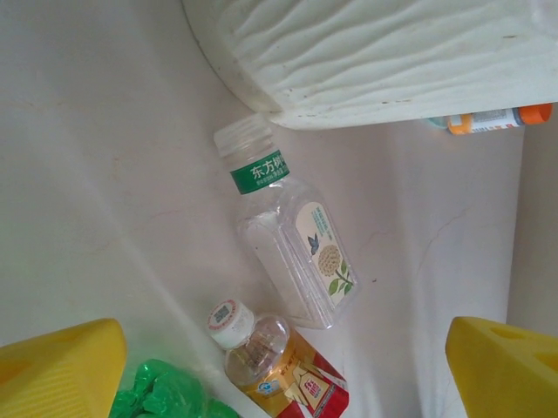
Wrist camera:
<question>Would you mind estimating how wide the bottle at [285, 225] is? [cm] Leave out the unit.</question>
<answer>6.5</answer>
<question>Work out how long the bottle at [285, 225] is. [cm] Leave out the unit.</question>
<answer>15.9</answer>
